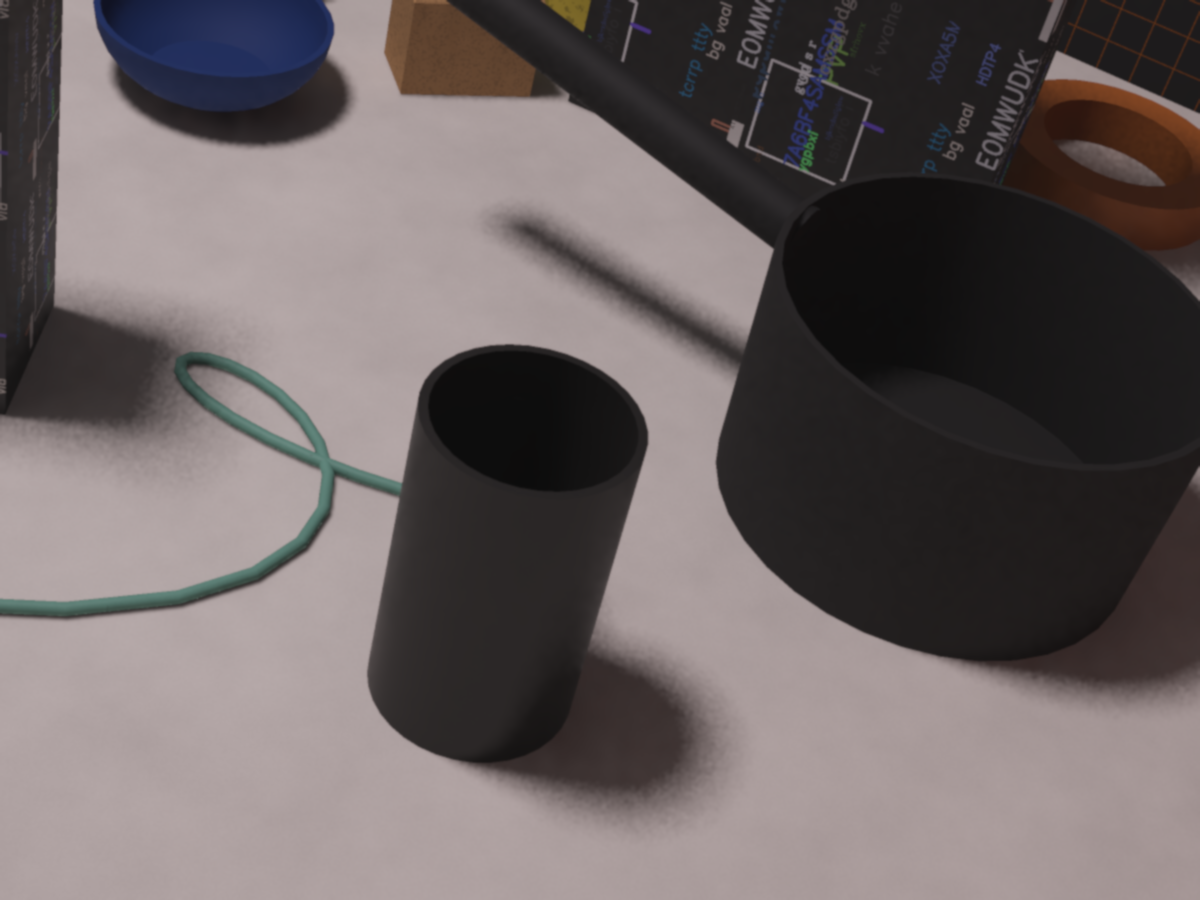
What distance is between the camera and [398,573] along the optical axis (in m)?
0.578

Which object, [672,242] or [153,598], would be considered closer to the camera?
[153,598]

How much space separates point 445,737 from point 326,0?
18.50 inches

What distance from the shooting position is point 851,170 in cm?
87.1

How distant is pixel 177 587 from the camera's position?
63.5 centimetres

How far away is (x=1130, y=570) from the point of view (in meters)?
0.691

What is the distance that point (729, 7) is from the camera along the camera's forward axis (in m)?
0.854

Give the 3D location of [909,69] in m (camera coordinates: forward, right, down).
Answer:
(0.833, 0.133, -0.164)

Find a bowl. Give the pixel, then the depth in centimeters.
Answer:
[217, 48], 88.2 centimeters

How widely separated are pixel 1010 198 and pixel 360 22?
1.141 feet

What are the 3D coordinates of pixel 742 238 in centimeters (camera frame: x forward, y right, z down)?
(86.1, 6.4, -9.4)

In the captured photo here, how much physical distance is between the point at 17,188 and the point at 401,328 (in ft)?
0.579

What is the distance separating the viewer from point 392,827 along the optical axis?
22.85 inches

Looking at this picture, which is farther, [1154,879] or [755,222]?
[755,222]

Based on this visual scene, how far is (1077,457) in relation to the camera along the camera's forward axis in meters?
0.783

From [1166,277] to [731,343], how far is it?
17.6 centimetres

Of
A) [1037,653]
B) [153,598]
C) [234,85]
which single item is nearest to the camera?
[153,598]

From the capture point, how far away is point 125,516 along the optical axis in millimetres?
654
